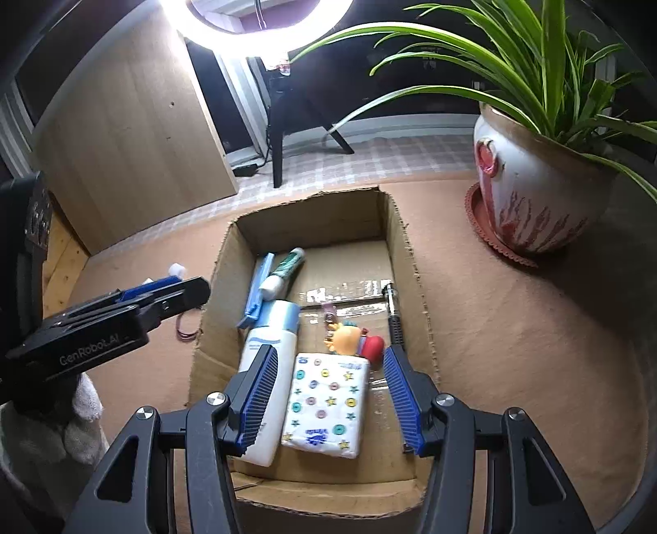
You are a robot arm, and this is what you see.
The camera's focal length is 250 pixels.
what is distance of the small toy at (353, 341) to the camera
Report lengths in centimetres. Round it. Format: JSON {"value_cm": 20}
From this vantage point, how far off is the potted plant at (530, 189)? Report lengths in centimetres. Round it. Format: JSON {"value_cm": 14}
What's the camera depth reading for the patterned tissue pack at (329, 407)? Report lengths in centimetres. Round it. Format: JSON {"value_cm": 16}
